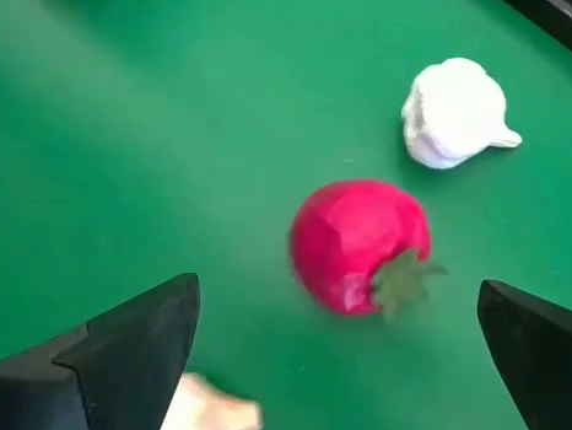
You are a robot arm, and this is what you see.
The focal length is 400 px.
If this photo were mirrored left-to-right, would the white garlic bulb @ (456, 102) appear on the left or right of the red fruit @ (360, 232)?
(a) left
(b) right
(a)
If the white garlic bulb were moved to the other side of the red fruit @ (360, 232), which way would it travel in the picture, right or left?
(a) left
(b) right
(a)
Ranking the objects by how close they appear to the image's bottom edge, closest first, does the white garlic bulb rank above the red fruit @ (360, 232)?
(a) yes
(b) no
(b)
